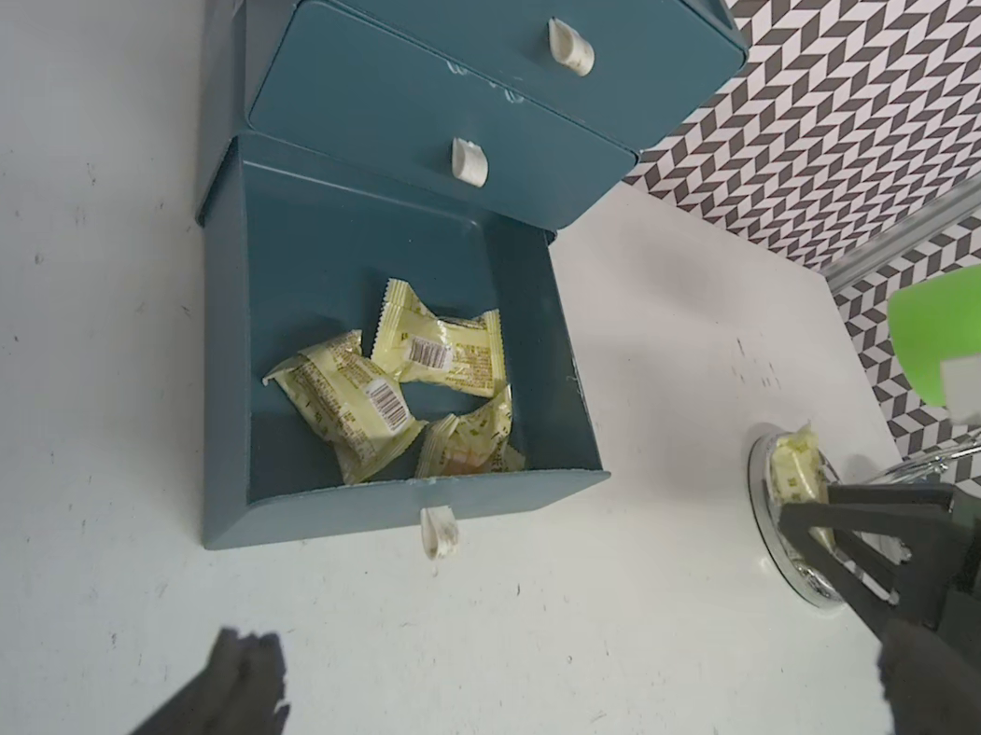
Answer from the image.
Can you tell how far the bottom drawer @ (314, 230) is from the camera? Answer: 380 mm
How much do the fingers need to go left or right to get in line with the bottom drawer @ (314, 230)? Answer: 137 mm to the left
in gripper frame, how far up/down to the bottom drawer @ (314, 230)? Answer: 57 mm down
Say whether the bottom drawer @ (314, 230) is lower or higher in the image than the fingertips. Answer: higher
